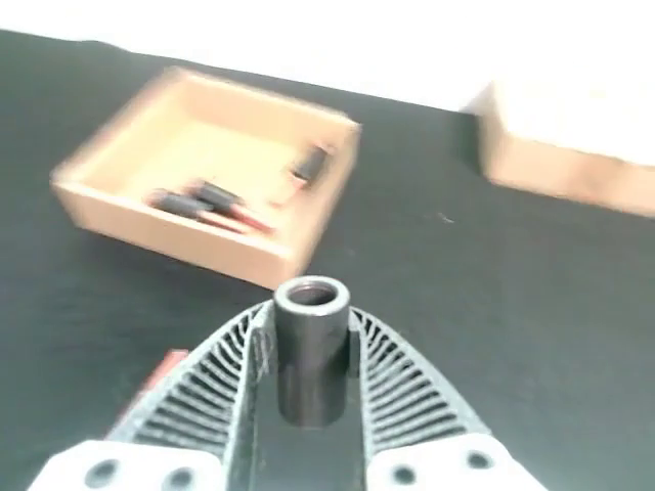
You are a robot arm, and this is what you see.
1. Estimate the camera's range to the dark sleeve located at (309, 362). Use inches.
It's about 4.7 in away.
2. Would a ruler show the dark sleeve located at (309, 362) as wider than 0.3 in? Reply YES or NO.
YES
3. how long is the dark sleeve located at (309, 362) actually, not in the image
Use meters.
I'd put the dark sleeve located at (309, 362) at 0.041 m.
